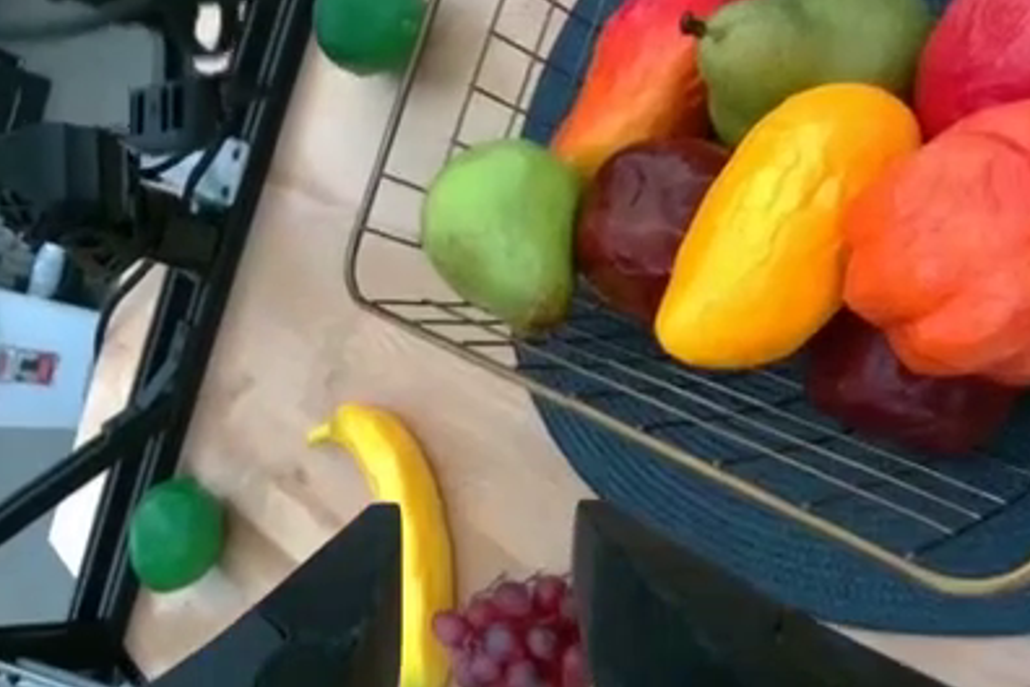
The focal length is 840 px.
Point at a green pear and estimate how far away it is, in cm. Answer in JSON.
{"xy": [500, 201], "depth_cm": 35.1}
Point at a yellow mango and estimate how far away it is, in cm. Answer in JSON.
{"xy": [750, 303], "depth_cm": 26.6}
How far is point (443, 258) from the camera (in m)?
0.372
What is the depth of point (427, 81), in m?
0.540
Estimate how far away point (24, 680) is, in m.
0.660
